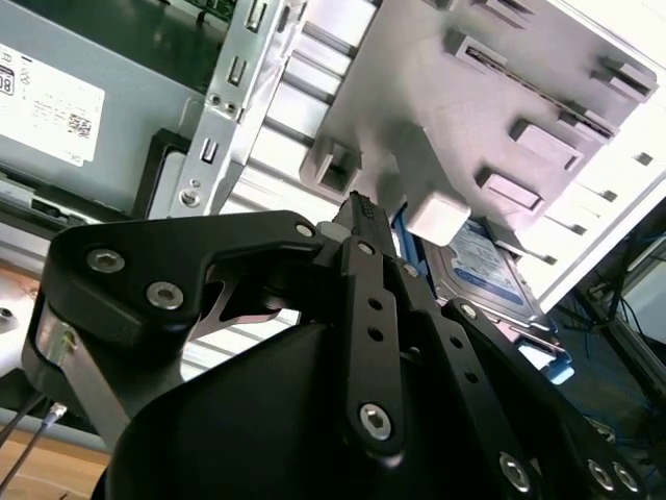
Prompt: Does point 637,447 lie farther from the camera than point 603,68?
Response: Yes

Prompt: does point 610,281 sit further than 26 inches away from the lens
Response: Yes

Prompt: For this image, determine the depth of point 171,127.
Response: 7.5 inches

